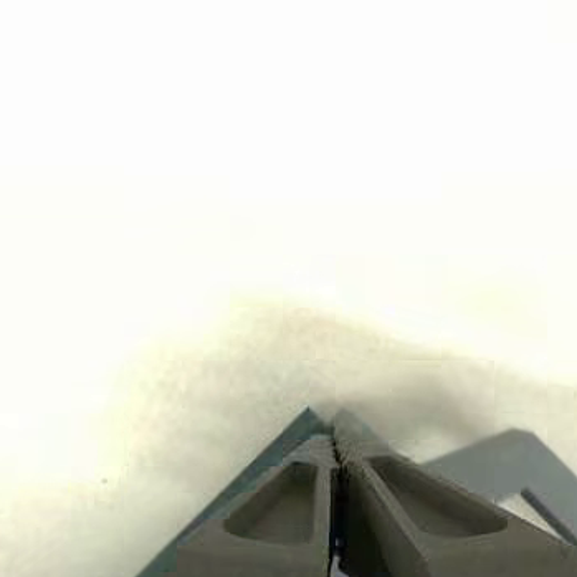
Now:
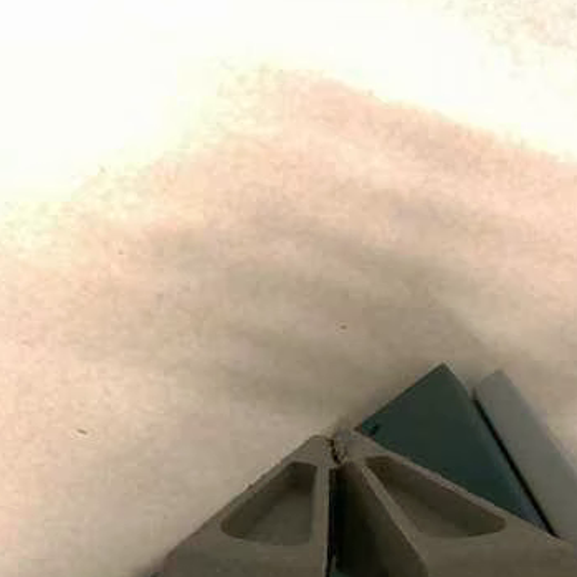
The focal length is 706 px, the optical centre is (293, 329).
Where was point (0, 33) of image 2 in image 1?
[109, 241]
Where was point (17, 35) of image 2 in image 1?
[118, 241]
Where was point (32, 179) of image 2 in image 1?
[117, 314]
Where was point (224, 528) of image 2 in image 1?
on the gripper
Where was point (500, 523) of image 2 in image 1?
on the gripper
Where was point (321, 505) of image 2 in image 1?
on the gripper
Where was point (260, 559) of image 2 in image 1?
on the gripper
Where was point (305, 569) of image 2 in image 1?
on the gripper
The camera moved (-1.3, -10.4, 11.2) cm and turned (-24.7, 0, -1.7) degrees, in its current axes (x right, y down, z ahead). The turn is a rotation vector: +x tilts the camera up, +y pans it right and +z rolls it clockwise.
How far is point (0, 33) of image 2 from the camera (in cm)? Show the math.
In image 1: (109, 241)
Lens distortion: small
Corrected for the turn = (109, 241) rotated by (24.7, 0, 1.7) degrees = (86, -116)
Parallax in y = -116 - 33 = -149 px
Pixels from centre = -116 - 329 = -445 px
Depth = (focal length * move down - pixels from centre * move ahead) / parallax = (706 * (-10.4) - (-445) * 11.2) / (-149) = (-7342.4 - (-4984)) / (-149) = -2358.4 / (-149) = 15.8 cm
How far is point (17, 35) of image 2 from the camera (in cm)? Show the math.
In image 1: (118, 241)
Lens distortion: small
Corrected for the turn = (118, 241) rotated by (24.7, 0, 1.7) degrees = (97, -115)
Parallax in y = -115 - 35 = -150 px
Pixels from centre = -115 - 329 = -444 px
Depth = (focal length * move down - pixels from centre * move ahead) / parallax = (706 * (-10.4) - (-444) * 11.2) / (-150) = (-7342.4 - (-4972.8)) / (-150) = -2369.6 / (-150) = 15.8 cm
